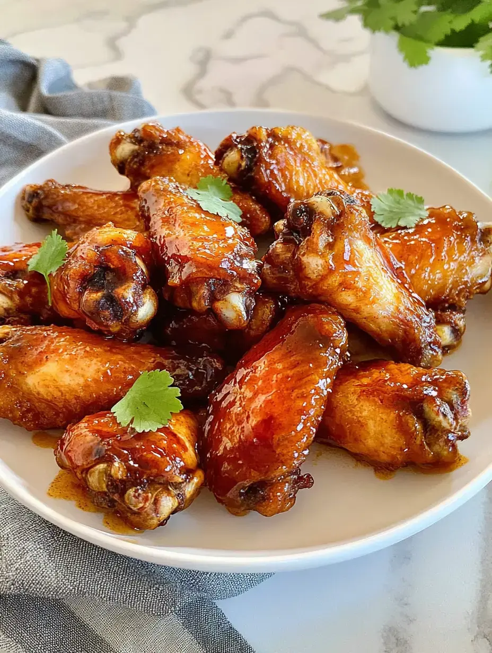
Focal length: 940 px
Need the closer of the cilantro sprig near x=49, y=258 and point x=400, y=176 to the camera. The cilantro sprig near x=49, y=258
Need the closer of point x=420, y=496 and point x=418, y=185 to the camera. Point x=420, y=496
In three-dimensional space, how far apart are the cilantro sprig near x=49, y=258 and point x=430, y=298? 0.178 metres
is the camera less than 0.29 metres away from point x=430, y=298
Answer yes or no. No
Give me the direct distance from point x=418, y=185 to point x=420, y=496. 0.199 metres
